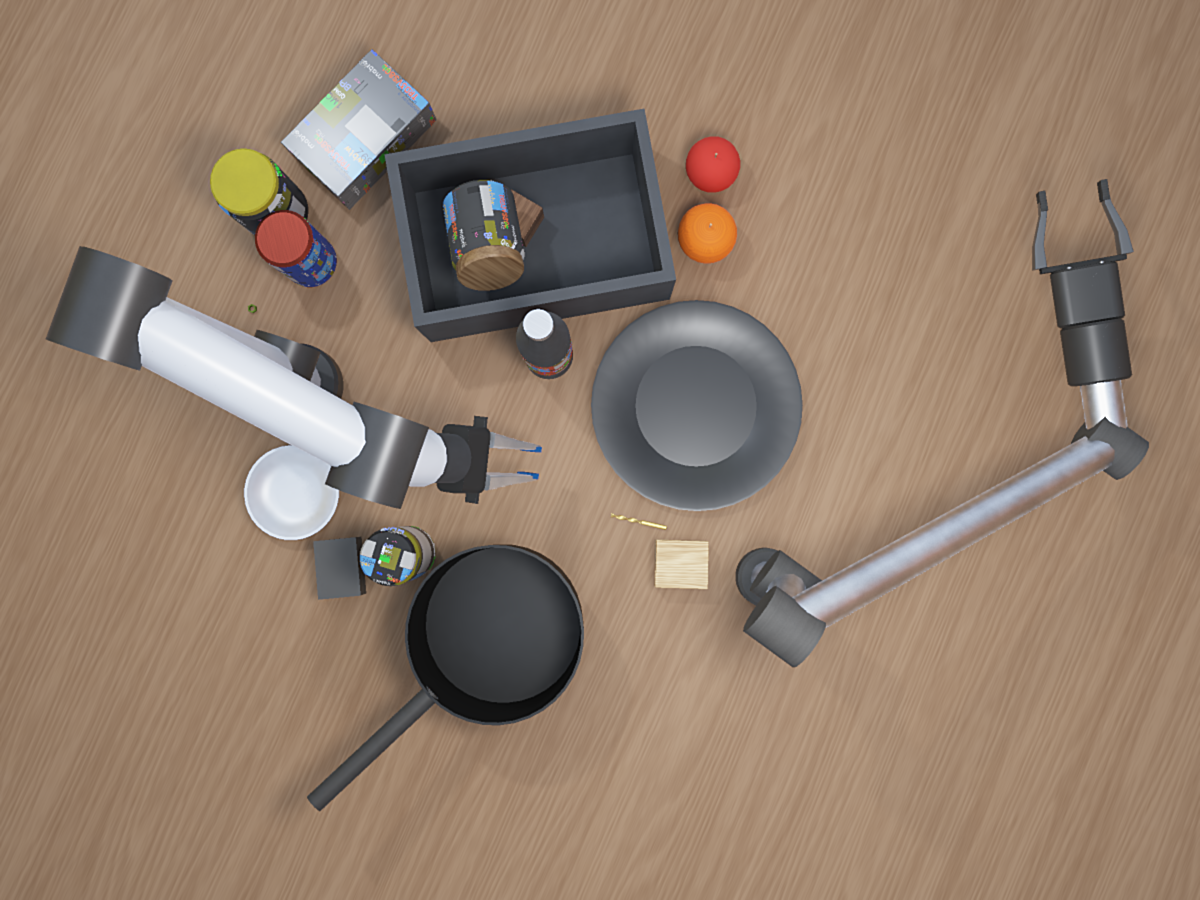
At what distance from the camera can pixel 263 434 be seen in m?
1.37

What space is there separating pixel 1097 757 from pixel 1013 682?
0.13m

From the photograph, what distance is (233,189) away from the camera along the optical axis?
49.06 inches

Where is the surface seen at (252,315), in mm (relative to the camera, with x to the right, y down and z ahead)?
(-430, -166, 1375)

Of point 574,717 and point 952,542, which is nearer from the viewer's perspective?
point 952,542

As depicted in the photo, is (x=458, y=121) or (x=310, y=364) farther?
(x=458, y=121)

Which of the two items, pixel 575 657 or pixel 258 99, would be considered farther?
pixel 258 99

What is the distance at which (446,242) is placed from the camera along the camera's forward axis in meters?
1.38

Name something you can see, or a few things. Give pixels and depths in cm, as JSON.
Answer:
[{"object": "bottle", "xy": [545, 344], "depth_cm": 118.3}, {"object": "can", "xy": [295, 248], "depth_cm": 125.5}]

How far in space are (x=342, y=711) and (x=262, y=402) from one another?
0.54 m

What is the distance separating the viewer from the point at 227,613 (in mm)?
1355

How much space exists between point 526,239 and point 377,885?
800 mm

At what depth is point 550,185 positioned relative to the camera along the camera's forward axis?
137.9 cm

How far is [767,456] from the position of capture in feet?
4.43

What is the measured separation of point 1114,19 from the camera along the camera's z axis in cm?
139.2

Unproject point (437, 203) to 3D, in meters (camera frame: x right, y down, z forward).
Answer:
(-0.201, -0.306, 1.378)

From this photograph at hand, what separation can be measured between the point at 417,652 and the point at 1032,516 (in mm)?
758

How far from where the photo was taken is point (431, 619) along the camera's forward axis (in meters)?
1.35
